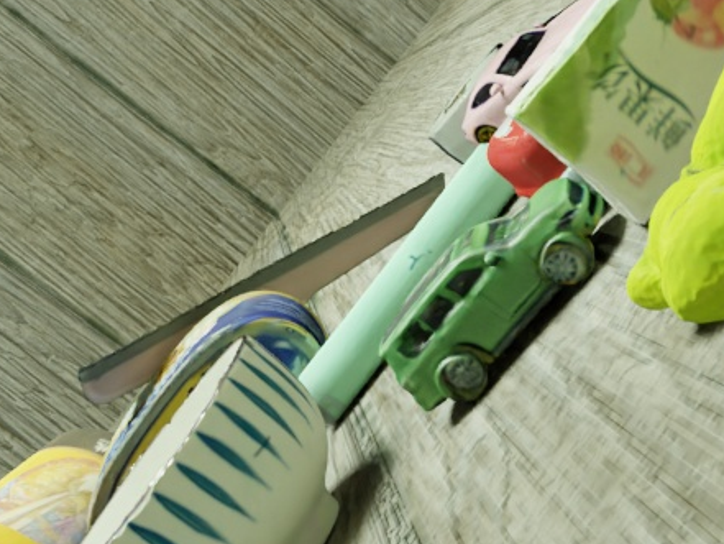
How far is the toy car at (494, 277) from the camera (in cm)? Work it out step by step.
Edges: (589, 186), (403, 390)
Actual size: about 8.9 cm
Size in pixels = sqrt((589 - 403)^2 + (390 - 186)^2) = 276 px
Focal length: about 1510 px
Depth = focal length * actual size / size in pixels = 1510 * 8.9 / 276 = 48.7 cm
